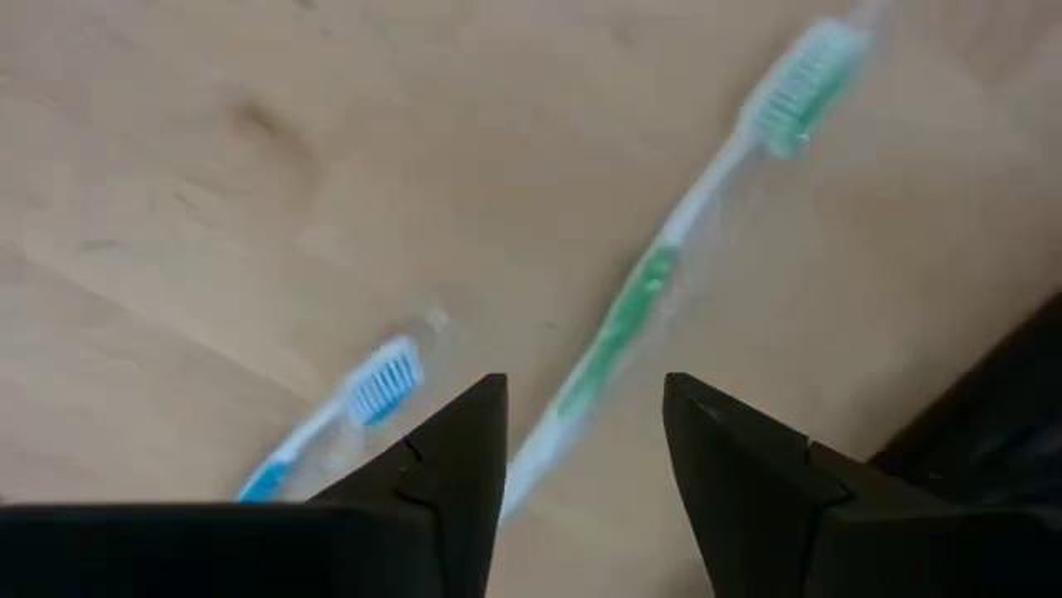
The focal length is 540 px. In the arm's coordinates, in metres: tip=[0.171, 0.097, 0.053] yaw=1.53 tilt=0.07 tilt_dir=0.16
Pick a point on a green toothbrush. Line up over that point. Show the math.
Green toothbrush: pixel (628, 313)
Where the gripper would land: (564, 276)
Offset right in the image ~ 0.021 m
Offset up in the image ~ -0.012 m
Image right, in the arm's axes = (cos(yaw), sin(yaw)) = (cos(1.53), sin(1.53)) = (0.041, 0.999)
Image up, in the arm's axes = (-sin(yaw), cos(yaw)) = (-0.999, 0.041)
Move = offset right * image right + offset up * image up = 0.021 * (0.041, 0.999) + (-0.012) * (-0.999, 0.041) = (0.013, 0.020) m
Goal = tip + move = (0.171, 0.097) + (0.013, 0.020) = (0.184, 0.117) m
Distance to move = sqrt(0.013**2 + 0.020**2) = 0.024 m
Lined up before moving (within 0.02 m)? 0.024 >= 0.02, so no
